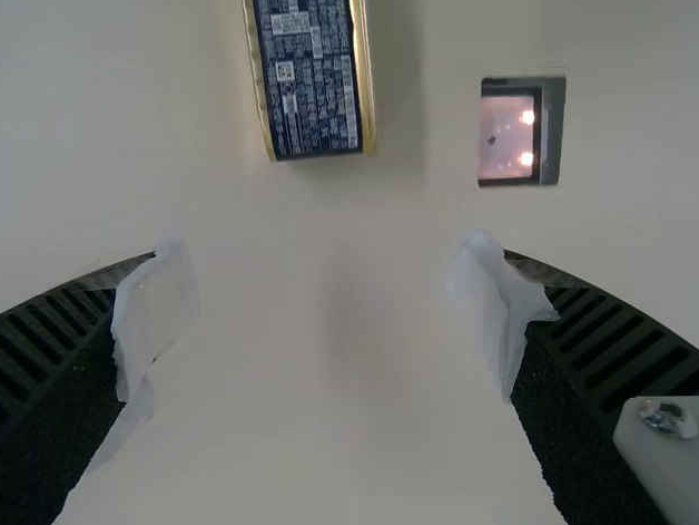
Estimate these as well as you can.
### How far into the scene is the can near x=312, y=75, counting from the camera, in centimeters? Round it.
18cm

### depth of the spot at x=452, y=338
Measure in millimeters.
277mm

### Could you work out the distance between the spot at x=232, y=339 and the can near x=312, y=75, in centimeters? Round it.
15cm

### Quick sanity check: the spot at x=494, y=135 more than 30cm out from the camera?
Nope

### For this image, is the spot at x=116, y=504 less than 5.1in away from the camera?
Nope

